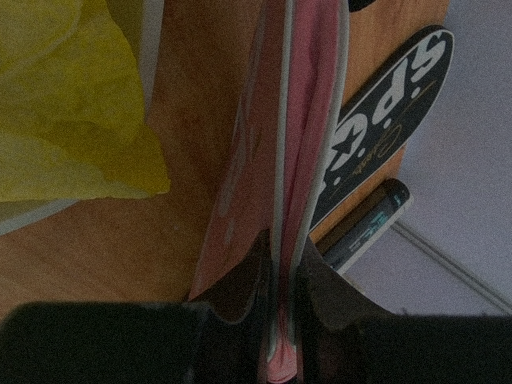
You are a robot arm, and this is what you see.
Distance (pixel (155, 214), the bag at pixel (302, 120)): 0.25 m
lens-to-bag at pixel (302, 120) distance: 0.11 m
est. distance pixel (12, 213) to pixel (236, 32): 0.20 m
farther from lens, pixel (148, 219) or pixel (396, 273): pixel (396, 273)
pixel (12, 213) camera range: 0.16 m
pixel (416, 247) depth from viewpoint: 0.98 m
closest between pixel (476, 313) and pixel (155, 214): pixel (155, 214)
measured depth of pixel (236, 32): 0.27 m
